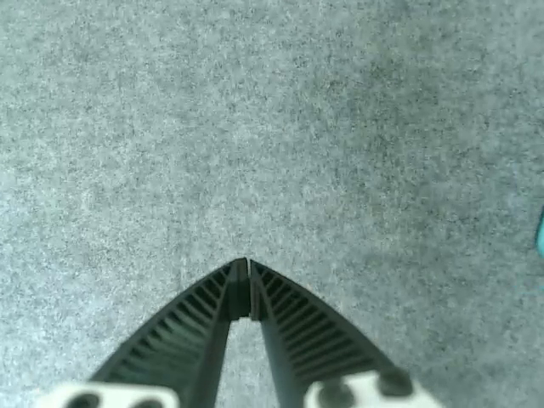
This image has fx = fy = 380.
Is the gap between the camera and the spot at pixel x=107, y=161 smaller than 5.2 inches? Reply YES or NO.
NO
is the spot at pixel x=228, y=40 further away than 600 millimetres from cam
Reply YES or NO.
NO
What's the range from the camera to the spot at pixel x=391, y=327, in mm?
About 268 millimetres
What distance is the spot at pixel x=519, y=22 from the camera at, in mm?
About 255 millimetres
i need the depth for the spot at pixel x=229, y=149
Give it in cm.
About 26.9 centimetres
